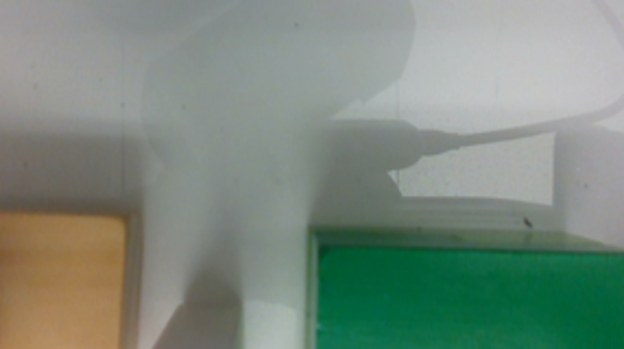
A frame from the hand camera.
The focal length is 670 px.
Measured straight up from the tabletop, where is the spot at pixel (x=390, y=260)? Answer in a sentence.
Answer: It's 29mm up.
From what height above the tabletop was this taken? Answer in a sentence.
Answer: The camera is at 153mm.
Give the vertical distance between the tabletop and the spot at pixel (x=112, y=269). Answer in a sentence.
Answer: Its height is 18mm.
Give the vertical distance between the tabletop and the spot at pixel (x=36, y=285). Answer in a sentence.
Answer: Its height is 19mm.
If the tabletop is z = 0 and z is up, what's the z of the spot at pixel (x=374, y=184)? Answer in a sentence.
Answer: It's 0mm up.
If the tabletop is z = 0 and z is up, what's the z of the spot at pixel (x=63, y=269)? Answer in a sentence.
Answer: It's 18mm up.
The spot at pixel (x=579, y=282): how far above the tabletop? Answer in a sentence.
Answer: Its height is 29mm.
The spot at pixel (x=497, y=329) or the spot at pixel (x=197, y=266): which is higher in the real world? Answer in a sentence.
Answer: It's the spot at pixel (x=497, y=329).
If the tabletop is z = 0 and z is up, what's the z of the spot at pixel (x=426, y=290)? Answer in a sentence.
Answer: Its height is 29mm.
